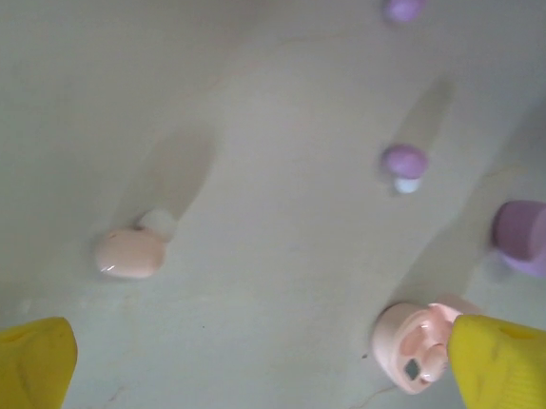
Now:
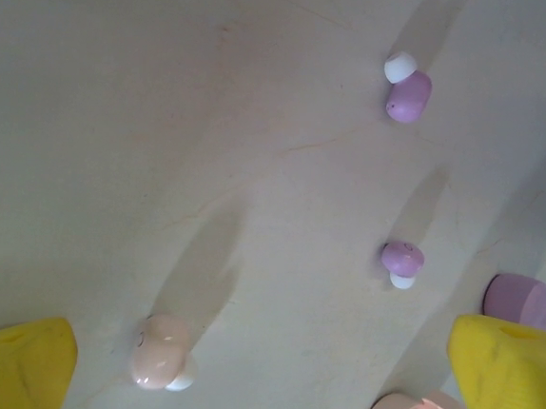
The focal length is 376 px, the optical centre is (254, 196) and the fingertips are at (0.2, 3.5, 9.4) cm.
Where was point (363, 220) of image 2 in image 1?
[365, 121]
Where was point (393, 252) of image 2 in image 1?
[395, 152]
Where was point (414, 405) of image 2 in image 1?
[421, 310]
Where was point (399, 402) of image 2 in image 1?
[407, 309]
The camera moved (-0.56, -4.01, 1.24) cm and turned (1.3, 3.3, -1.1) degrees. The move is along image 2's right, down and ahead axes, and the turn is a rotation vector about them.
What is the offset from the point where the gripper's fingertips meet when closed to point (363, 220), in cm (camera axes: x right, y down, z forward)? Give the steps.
Same point in image 1: (365, 121)
Lens distortion: small
Corrected for the turn = (365, 121) rotated by (-1.3, -3.3, 1.1) degrees = (343, 133)
Shift in y = 133 - 220 = -87 px
Pixels from centre = 133 - 196 = -63 px
Depth = (focal length * move down - pixels from centre * move ahead) / shift = (376 * (-4.01) - (-63) * 1.24) / (-87) = (-1507.76 - (-78.12)) / (-87) = -1429.64 / (-87) = 16.4 cm
Right of the camera = (x - centre x) * depth / focal length = (363 - 254) * 16.4 / 376 = 4.8 cm
Down from the camera = (y - centre y) * depth / focal length = (220 - 196) * 16.4 / 376 = 1.0 cm
Offset = (right, down, depth) - fingertips = (4.8, 1.0, 16.4) - (0.2, 3.5, 9.4) = (4.6, -2.5, 7.0) cm
Would the fingertips close on that exact spot? no
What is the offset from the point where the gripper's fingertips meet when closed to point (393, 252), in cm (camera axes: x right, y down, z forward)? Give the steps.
Same point in image 1: (395, 152)
Lens distortion: small
Corrected for the turn = (395, 152) rotated by (-1.3, -3.3, 1.1) degrees = (371, 164)
Shift in y = 164 - 252 = -88 px
Pixels from centre = 164 - 196 = -32 px
Depth = (focal length * move down - pixels from centre * move ahead) / shift = (376 * (-4.01) - (-32) * 1.24) / (-88) = (-1507.76 - (-39.68)) / (-88) = -1468.08 / (-88) = 16.7 cm
Right of the camera = (x - centre x) * depth / focal length = (393 - 254) * 16.7 / 376 = 6.2 cm
Down from the camera = (y - centre y) * depth / focal length = (252 - 196) * 16.7 / 376 = 2.5 cm
Offset = (right, down, depth) - fingertips = (6.2, 2.5, 16.7) - (0.2, 3.5, 9.4) = (6.0, -1.0, 7.3) cm
Would the fingertips close on that exact spot? no
